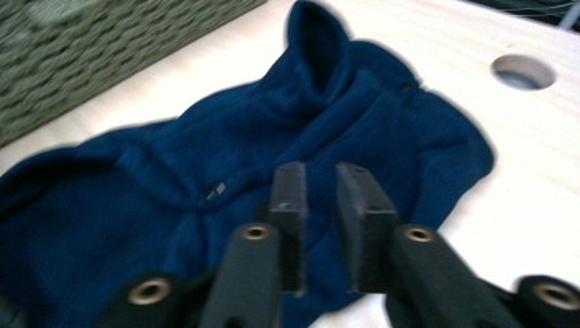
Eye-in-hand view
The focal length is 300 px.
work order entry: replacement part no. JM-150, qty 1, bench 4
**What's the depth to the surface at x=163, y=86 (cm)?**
29.8 cm, roughly.

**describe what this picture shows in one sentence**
a dark two-fingered gripper is over a crumpled dark blue piece of fabric on a pale tabletop, with a greenish-grey woven-textured object at the upper left.

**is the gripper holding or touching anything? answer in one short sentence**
it's right over the dark blue fabric, but it's not clear whether it's touching it.

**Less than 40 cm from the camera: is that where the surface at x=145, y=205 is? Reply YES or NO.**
YES

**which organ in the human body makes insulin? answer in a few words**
the pancreas

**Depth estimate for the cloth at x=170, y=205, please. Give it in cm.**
Depth: 20.8 cm.

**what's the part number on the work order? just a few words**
JM-150

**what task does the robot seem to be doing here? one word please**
folding

